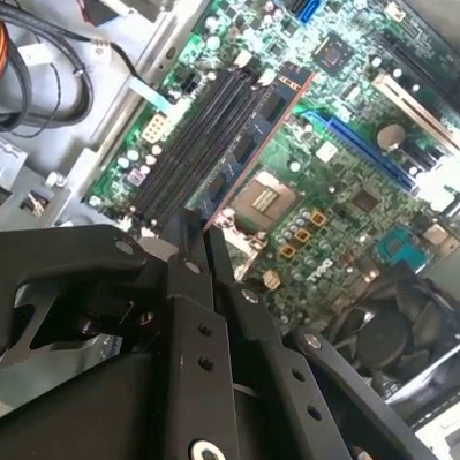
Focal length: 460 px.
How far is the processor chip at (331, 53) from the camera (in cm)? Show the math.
True span: about 2.4 cm
Endpoints: (320, 44), (346, 65)
Apparent span = sqrt((346 - 320)^2 + (65 - 44)^2) = 33 px
Distance = focal length * true span / apparent span = 460 * 2.4 / 33 = 33.5 cm
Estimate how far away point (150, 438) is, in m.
0.07
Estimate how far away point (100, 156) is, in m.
0.36
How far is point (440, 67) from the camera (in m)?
0.32
